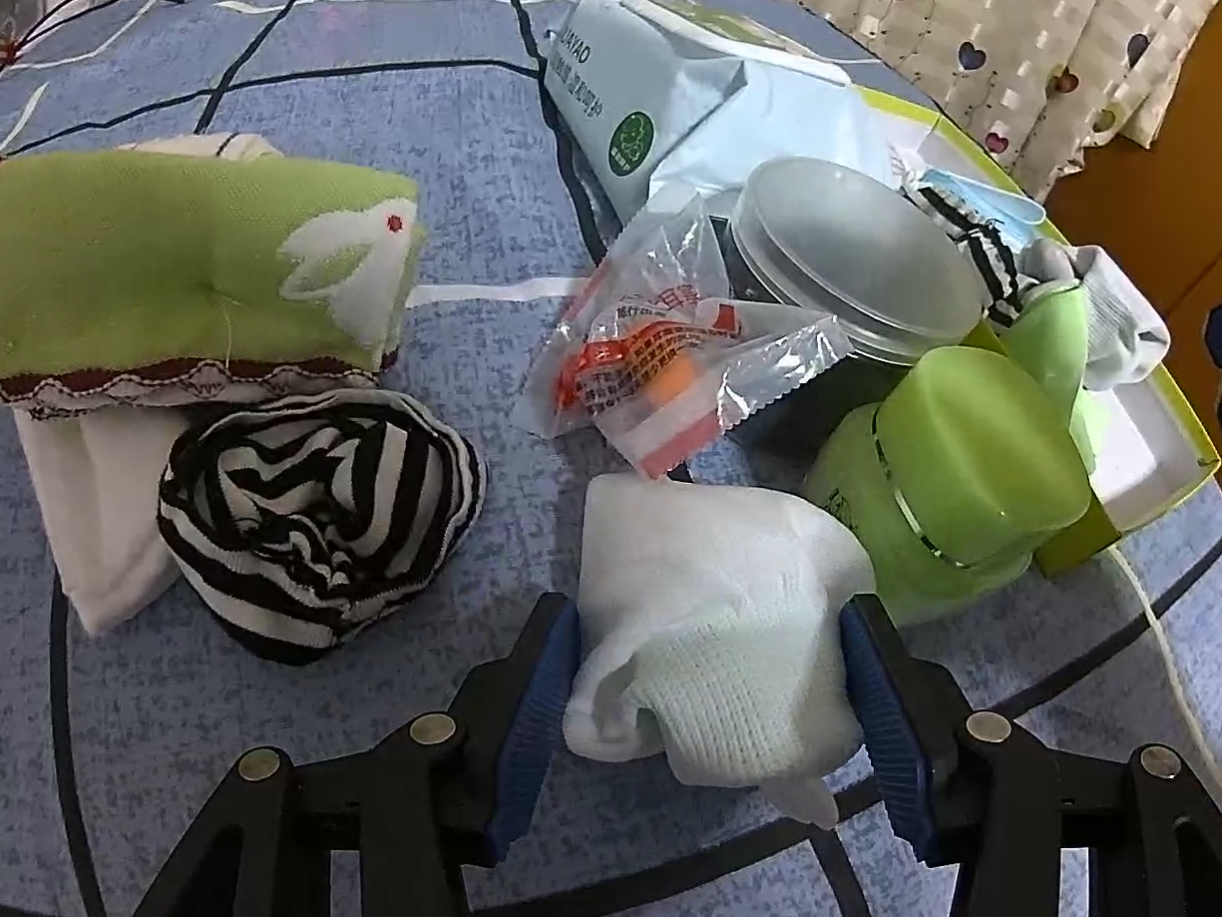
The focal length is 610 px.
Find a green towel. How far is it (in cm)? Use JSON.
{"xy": [216, 289], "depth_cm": 9.1}
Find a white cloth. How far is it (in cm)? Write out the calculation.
Pixel: (715, 596)
Opposite edges: (584, 636), (842, 662)
Size in pixels = √((842 − 584)² + (662 − 636)²) = 259 px
Actual size ≈ 4.7 cm
Distance = focal length × actual size ÷ size in pixels = 610 × 4.7 ÷ 259 = 11.1 cm
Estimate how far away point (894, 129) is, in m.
0.34
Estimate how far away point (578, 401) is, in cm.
13.9
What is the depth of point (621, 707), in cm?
10.1
